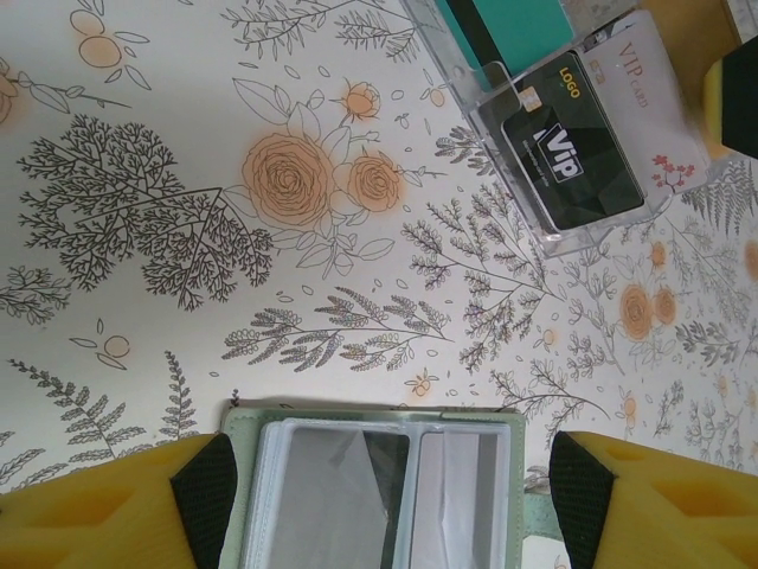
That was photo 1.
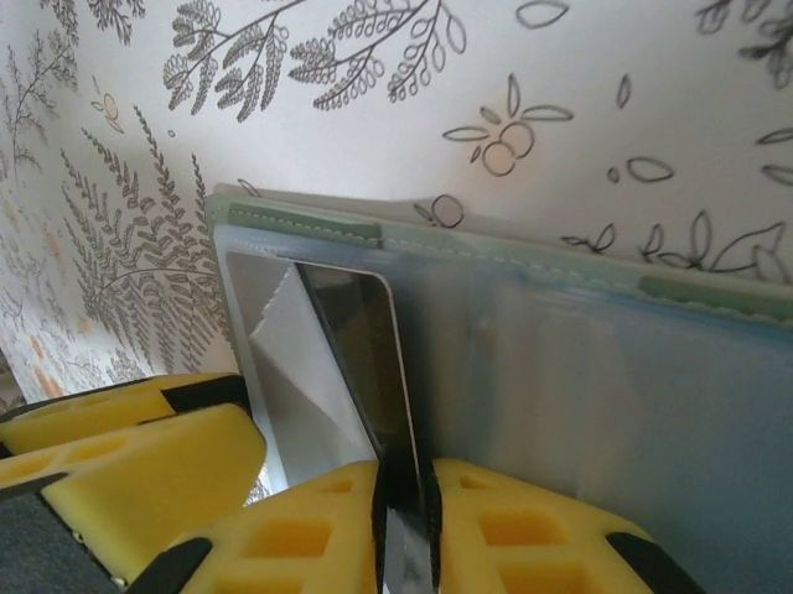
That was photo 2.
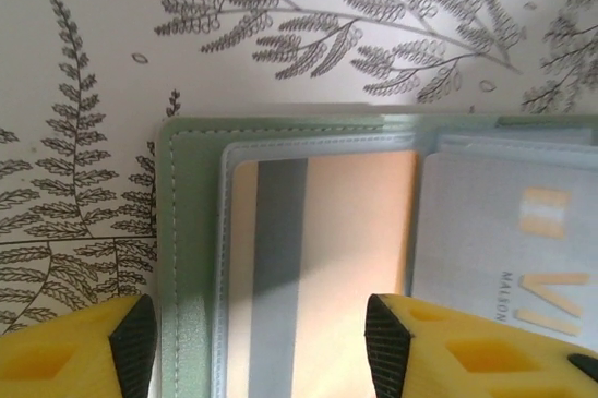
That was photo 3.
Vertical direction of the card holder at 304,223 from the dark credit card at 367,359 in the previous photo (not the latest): up
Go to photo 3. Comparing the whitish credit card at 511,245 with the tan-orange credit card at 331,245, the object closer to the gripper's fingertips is the tan-orange credit card.
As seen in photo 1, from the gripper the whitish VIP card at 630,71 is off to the right.
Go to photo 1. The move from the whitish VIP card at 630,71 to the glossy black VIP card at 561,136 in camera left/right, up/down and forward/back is 2.6 centimeters to the left, 2.5 centimeters down and 1.9 centimeters forward.
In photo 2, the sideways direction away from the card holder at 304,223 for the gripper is right.
